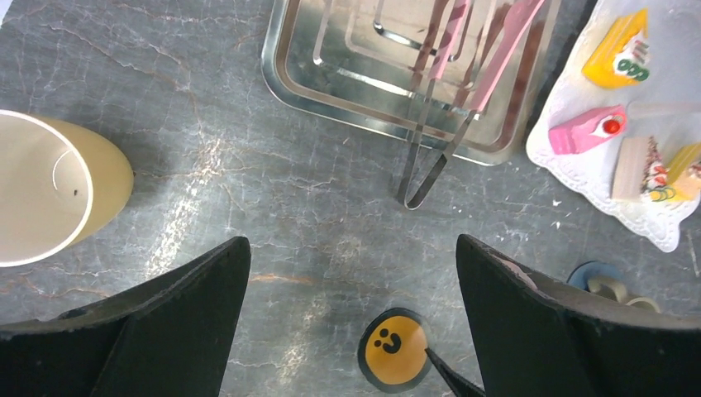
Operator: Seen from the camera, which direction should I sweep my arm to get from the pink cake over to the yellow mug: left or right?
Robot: left
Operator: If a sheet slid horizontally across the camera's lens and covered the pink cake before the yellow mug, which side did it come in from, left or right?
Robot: right
